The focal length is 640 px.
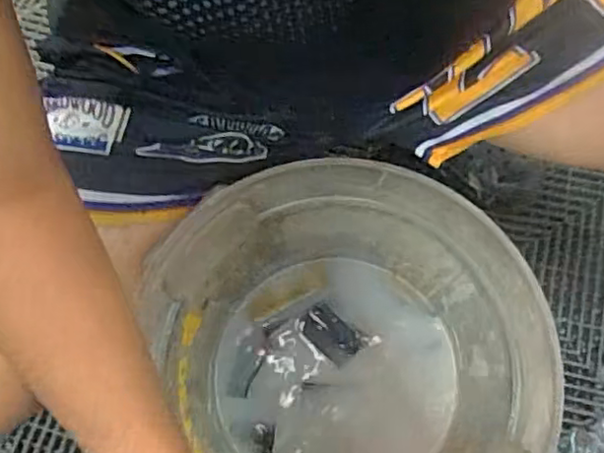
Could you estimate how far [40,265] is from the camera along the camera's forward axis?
0.331 meters

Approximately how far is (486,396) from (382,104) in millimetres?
273

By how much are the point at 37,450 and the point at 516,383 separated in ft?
1.727

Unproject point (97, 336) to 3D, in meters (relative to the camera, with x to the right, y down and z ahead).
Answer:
(-0.110, 0.059, 0.351)

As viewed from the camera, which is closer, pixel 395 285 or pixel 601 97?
pixel 601 97

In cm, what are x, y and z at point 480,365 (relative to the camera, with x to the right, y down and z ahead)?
(16.4, 12.8, 58.7)

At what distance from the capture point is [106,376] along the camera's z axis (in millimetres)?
352

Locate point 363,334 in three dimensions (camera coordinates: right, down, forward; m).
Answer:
(0.067, 0.119, 0.707)

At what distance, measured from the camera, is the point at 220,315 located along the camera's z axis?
0.709 meters

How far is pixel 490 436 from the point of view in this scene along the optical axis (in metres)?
0.534

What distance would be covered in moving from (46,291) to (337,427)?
1.393 ft

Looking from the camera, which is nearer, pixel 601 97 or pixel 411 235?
pixel 601 97

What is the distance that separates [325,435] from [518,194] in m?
0.349

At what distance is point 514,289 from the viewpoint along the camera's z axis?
1.613 feet

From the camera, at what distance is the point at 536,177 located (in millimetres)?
752

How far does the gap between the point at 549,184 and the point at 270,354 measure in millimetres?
395

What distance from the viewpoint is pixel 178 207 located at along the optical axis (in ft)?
1.684

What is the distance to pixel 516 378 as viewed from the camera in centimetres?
51.3

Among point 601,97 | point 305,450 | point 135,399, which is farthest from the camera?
point 305,450

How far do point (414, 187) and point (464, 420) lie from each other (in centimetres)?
26.1

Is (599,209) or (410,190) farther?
(599,209)

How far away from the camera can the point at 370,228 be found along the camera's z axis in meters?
0.593

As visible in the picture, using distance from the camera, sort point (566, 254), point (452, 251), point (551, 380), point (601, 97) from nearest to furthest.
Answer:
1. point (551, 380)
2. point (601, 97)
3. point (452, 251)
4. point (566, 254)
